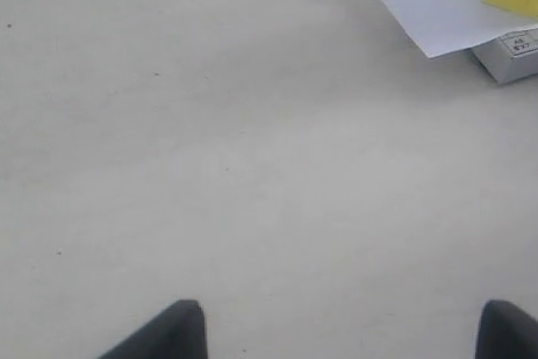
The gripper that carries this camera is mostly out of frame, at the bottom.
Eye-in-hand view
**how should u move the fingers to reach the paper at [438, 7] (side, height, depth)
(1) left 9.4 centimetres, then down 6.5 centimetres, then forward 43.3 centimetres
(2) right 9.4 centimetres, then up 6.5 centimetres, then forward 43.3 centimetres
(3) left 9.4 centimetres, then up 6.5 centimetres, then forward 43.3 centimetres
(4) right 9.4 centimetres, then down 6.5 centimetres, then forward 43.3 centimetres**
2

